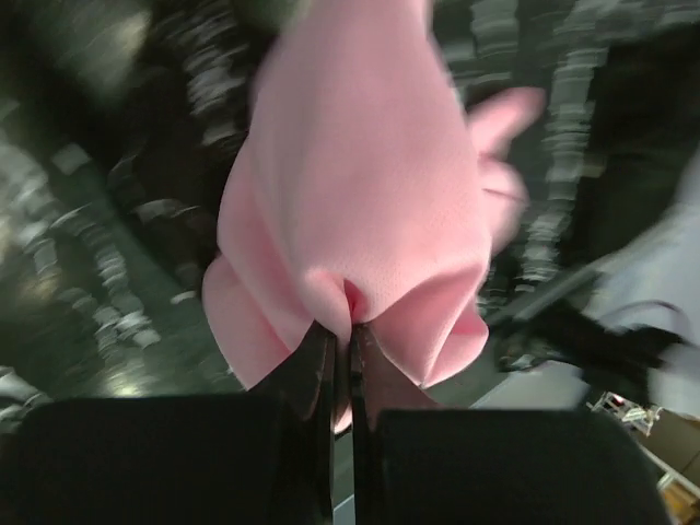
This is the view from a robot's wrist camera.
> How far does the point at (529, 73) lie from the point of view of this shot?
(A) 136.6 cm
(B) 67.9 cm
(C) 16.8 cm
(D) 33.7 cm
(D)
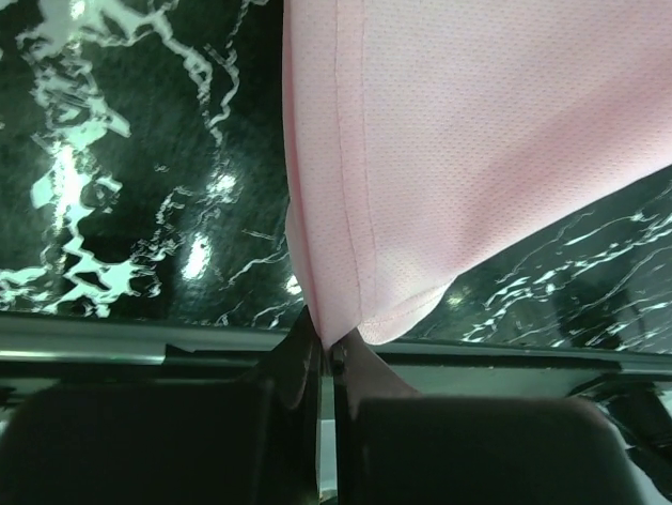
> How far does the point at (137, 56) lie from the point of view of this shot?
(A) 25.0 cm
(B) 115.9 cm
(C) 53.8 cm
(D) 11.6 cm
(D)
